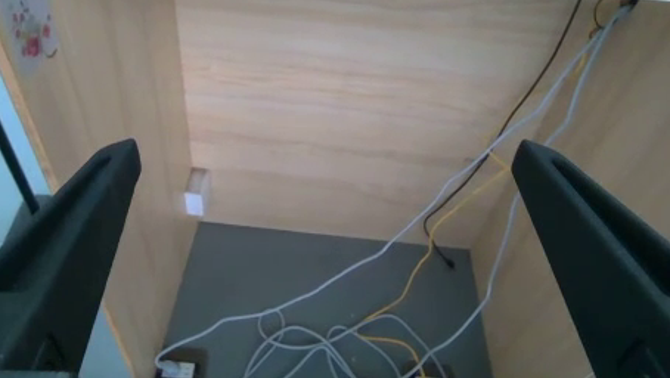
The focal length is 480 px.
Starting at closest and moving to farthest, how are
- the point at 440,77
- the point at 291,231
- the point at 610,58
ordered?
the point at 610,58 → the point at 440,77 → the point at 291,231

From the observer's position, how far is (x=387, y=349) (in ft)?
3.890

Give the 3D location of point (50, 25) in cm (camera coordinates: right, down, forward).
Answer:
(-28.7, -16.4, 46.8)

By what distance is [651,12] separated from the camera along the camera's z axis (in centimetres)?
79.6

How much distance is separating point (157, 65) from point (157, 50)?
25mm

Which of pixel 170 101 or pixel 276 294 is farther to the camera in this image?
pixel 276 294

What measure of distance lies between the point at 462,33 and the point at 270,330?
0.776 m

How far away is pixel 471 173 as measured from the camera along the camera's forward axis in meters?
1.179

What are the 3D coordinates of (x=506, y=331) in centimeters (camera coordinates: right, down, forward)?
(37.9, 31.9, 114.4)

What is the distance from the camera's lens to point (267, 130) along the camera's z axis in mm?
1097

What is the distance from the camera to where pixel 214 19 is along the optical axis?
2.940 feet

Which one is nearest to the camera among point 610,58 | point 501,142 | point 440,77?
point 610,58

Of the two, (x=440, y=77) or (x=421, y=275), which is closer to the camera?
(x=440, y=77)

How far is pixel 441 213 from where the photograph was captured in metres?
1.287

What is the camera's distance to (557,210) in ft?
0.385

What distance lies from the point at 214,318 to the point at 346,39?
2.328 feet

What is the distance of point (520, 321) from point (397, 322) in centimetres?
28.1

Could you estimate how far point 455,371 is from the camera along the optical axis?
118.1 cm

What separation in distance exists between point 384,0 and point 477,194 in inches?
21.98

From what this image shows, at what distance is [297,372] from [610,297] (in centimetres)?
110.4

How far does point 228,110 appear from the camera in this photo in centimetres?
105.6

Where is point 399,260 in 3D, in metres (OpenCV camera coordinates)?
(0.166, 0.193, 1.339)

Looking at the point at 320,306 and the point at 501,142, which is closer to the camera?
the point at 501,142
